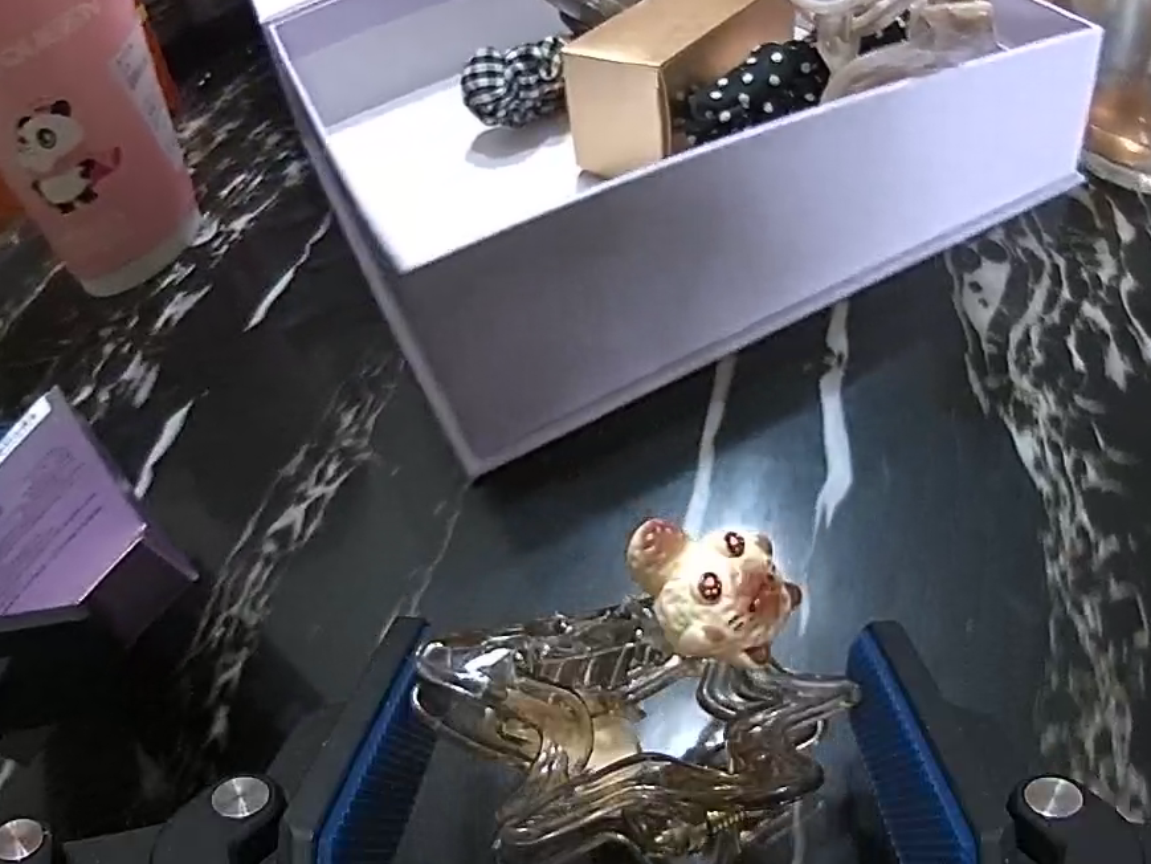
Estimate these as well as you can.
Question: Would the pink panda cup at (43, 60) need a longer hook than the lilac packet at (43, 526) to pull it in to the camera?
1) yes
2) no
Answer: 1

Question: Bucketing x into two bins where bin 0 is the left half, which does the lilac packet at (43, 526) fall in, column 1 or column 0?
1) column 1
2) column 0
Answer: 2

Question: Which side should I shove the lilac packet at (43, 526) from, left or right, so it slides out of the frame across the more distant side edge?
1) right
2) left
Answer: 2

Question: If the rule is 'grab the small beige figurine at (719, 598) unless it is closer to the camera than the pink panda cup at (43, 60)', should the small beige figurine at (719, 598) be grabbed?
1) no
2) yes
Answer: 1

Question: If someone who confuses left with right were asked to point at the object on the left here, which would they point at, the pink panda cup at (43, 60) or the small beige figurine at (719, 598)?
1) the pink panda cup
2) the small beige figurine
Answer: 2

Question: If this photo were flipped upside down, would the pink panda cup at (43, 60) appear below the lilac packet at (43, 526)?
1) no
2) yes
Answer: 2

